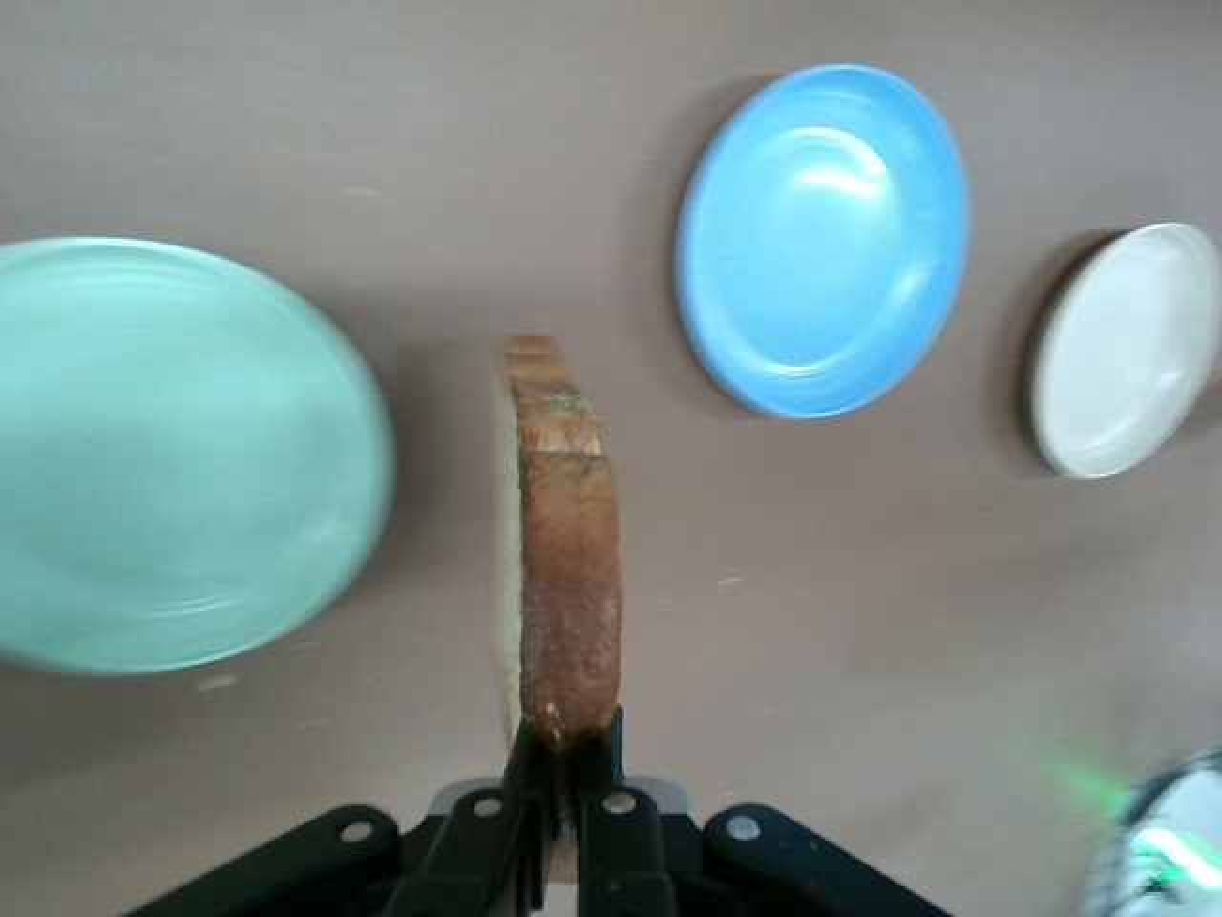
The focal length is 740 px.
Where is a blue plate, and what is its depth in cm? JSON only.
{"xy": [821, 249], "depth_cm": 44.5}
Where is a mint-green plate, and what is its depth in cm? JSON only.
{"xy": [197, 444], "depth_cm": 35.0}
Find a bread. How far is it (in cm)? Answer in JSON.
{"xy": [562, 610], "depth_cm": 13.2}
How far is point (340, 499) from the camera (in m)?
0.38
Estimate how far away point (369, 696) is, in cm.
43.3
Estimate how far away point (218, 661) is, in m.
0.39
